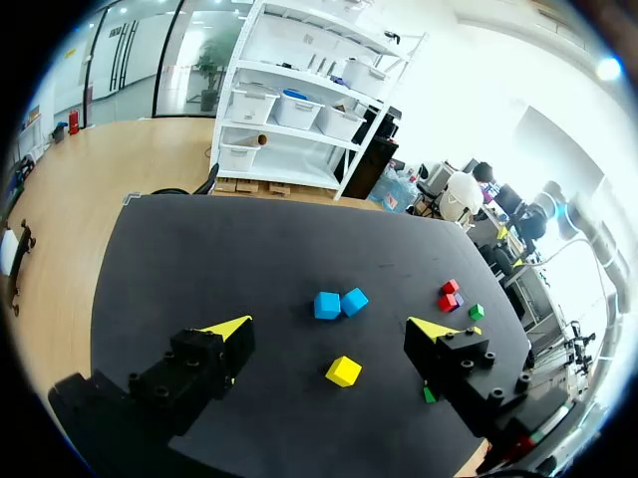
Which side of the red cube @ (446,303) would you tap to send it away from the middle of the picture, left or right? Format: JSON

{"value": "left"}

A person stands across from the camera looking straight at it. To that person, is the yellow cube @ (344,370) on the left or right side of the small green cube @ (477,313)? Format: JSON

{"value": "right"}

If a robot mixed up left and right and fetched what it thought was the right one of the red cube @ (446,303) and the yellow cube @ (344,370) in this image, which would it bring, the yellow cube @ (344,370) or the red cube @ (446,303)? Format: JSON

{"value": "the yellow cube"}

Towing the small green cube @ (477,313) and the yellow cube @ (344,370) away from the lens together, is the small green cube @ (477,313) the trailing one? Format: JSON

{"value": "no"}

Pulled directly away from the camera, would the red cube @ (446,303) lead the way ahead of the yellow cube @ (344,370)? Format: JSON

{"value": "yes"}

Is it true that the small green cube @ (477,313) is closer to the camera than the blue cube @ (326,301)? Format: JSON

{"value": "no"}

